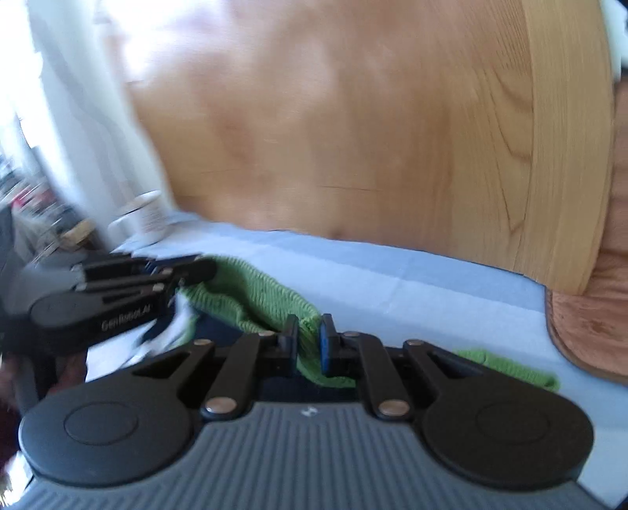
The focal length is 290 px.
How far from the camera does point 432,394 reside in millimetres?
62

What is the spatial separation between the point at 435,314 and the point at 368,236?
0.145 meters

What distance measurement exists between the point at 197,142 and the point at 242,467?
47.4cm

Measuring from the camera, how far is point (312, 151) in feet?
1.084

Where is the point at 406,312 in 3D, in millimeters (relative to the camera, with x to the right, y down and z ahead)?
(92, 54, 272)

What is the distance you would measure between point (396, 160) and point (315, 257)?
16.0cm

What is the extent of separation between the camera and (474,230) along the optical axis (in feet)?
0.917

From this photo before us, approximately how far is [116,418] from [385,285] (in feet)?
0.952

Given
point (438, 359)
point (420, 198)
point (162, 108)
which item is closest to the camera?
point (438, 359)

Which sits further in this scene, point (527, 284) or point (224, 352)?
point (527, 284)

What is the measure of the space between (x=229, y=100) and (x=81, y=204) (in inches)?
21.45

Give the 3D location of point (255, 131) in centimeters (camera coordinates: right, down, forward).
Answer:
(-7.6, -16.6, 35.1)

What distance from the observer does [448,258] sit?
317 mm

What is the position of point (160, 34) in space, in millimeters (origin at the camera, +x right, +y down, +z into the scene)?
(-241, -351, 306)

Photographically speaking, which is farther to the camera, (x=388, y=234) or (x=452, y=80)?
(x=388, y=234)

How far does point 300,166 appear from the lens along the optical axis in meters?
0.352

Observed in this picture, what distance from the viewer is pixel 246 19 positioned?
25.0 cm

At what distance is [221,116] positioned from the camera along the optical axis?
36.1 cm

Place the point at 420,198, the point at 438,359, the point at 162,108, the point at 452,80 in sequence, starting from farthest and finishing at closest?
the point at 162,108
the point at 420,198
the point at 452,80
the point at 438,359

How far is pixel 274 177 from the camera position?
38.5 cm

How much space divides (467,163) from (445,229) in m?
0.083

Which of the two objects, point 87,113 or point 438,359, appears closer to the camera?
point 438,359

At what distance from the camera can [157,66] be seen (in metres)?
0.348
